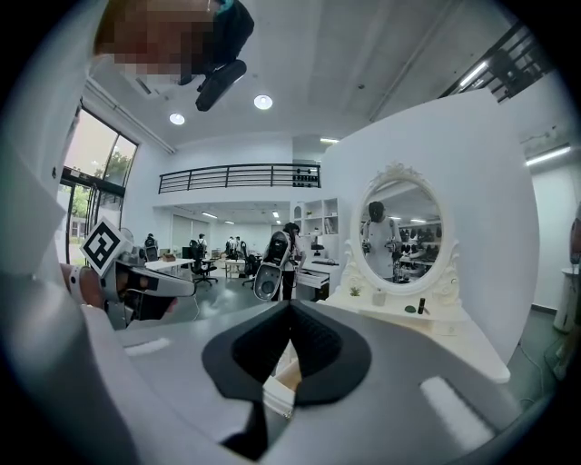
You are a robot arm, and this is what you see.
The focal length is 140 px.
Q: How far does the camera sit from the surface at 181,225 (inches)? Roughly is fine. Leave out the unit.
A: 208
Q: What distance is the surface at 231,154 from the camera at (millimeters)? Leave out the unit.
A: 4315
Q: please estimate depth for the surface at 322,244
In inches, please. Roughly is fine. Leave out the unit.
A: 139
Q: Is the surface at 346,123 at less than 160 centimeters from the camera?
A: No
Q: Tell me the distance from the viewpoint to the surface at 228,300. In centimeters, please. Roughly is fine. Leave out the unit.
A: 246
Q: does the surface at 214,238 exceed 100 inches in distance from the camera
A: Yes
